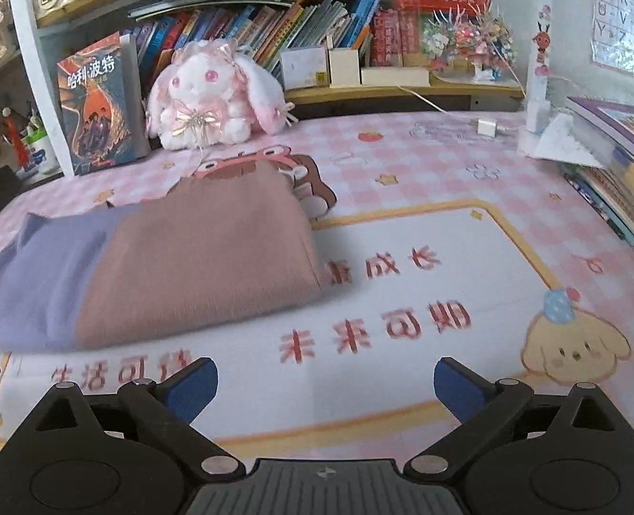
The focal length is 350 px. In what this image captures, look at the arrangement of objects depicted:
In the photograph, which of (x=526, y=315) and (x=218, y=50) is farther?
(x=218, y=50)

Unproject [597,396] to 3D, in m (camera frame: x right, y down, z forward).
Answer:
(0.073, 0.035, 0.066)

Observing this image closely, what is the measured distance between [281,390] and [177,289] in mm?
109

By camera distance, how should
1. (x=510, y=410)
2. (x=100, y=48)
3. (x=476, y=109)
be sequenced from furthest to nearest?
(x=476, y=109) → (x=100, y=48) → (x=510, y=410)

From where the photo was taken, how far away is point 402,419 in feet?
0.596

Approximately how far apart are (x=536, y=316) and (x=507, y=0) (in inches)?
25.18

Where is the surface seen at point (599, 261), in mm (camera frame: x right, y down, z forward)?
(264, -1, 257)

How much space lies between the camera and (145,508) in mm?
40

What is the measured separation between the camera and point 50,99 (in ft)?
1.544

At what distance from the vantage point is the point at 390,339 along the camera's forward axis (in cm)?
22.6

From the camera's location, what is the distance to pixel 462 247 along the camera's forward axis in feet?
0.948

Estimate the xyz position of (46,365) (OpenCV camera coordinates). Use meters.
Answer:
(-0.231, 0.087, 0.228)

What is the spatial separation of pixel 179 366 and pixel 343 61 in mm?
556

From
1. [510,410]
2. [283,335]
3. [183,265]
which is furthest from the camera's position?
[183,265]

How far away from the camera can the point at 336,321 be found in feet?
0.795

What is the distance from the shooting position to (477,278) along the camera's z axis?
260mm

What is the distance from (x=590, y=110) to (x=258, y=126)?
0.457 metres

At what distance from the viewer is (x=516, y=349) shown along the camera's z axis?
205 mm

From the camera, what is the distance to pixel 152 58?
0.541 meters

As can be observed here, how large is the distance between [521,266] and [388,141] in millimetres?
282

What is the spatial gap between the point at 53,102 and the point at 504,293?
0.743 metres

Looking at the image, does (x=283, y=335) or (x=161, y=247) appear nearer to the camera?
(x=283, y=335)

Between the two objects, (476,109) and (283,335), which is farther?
(476,109)
